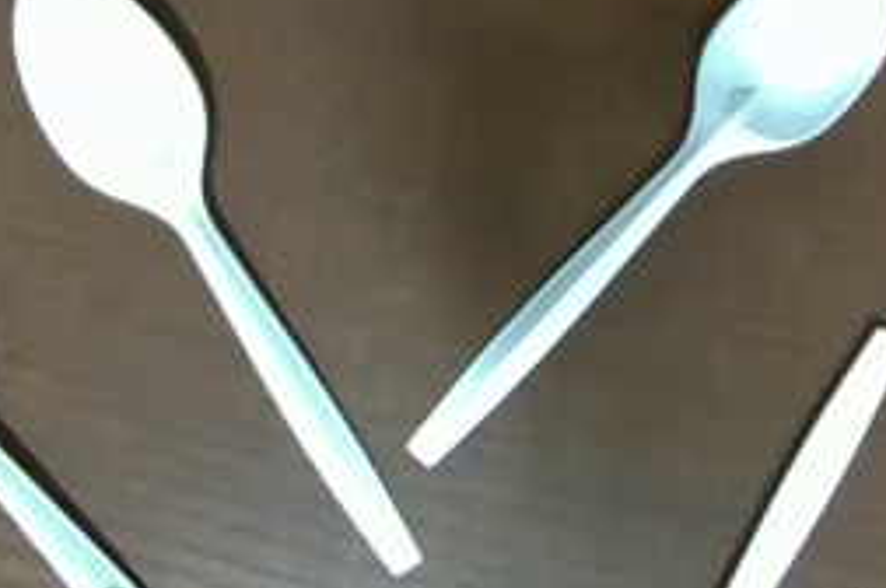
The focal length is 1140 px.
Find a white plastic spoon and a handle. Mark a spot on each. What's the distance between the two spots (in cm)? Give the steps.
White plastic spoon: at (113, 92), depth ≈ 27.4 cm
Handle: at (285, 369), depth ≈ 27.7 cm
Difference in the image plane ≈ 7.9 cm
Depth difference = 27.7 - 27.4 = 0.3 cm
Total distance = sqrt(difference in the image plane^2 + depth difference^2) = sqrt(7.9^2 + 0.3^2) = 7.9 cm
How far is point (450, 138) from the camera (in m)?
0.28
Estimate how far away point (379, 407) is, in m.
0.28
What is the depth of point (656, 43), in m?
0.29
